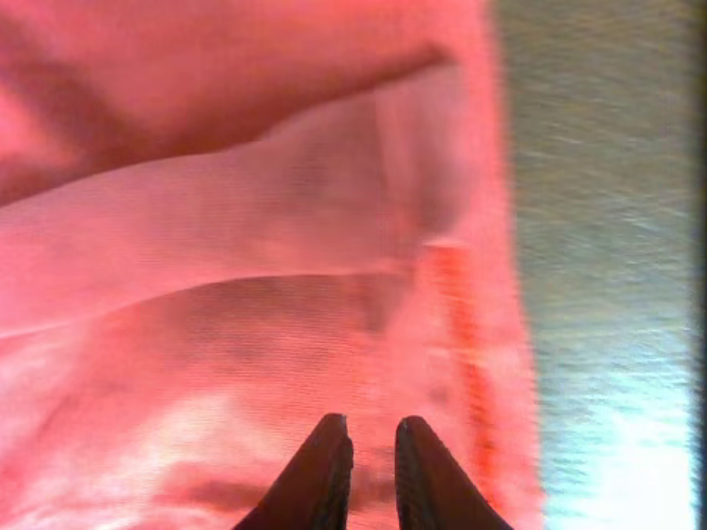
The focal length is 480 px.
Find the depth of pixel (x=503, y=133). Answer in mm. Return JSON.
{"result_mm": 114}
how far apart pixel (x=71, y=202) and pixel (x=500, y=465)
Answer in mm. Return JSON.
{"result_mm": 143}
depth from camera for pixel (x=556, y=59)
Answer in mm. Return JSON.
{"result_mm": 109}
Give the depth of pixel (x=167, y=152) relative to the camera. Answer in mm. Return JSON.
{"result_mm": 137}
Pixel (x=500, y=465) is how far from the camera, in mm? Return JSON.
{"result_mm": 127}
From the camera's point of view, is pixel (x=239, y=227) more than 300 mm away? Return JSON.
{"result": false}
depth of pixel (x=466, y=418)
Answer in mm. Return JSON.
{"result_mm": 127}
